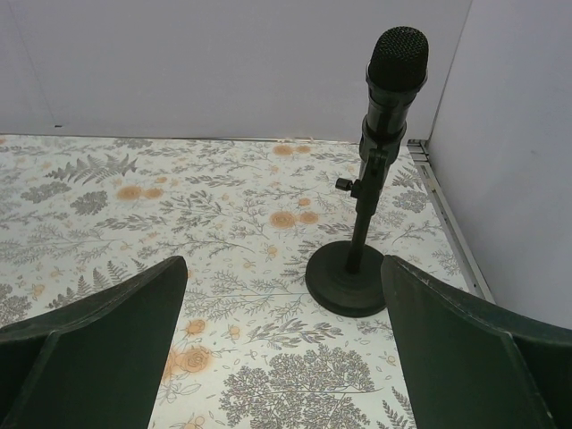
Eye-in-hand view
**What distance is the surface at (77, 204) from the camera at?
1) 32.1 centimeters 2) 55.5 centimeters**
2

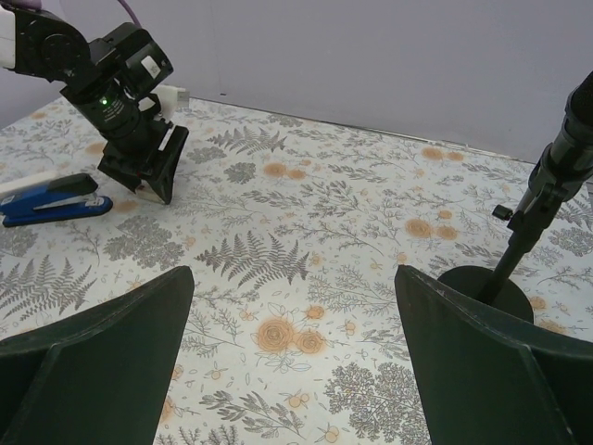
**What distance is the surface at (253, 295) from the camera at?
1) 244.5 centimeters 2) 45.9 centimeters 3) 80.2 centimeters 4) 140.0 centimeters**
2

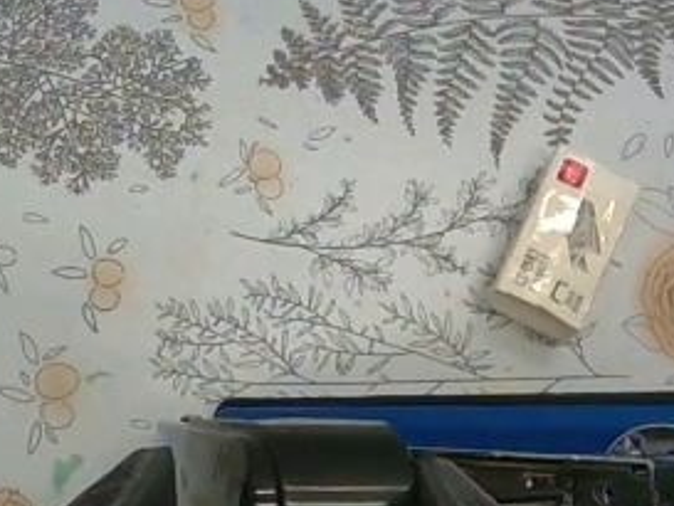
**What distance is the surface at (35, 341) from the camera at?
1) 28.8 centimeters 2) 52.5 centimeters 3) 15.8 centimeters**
1

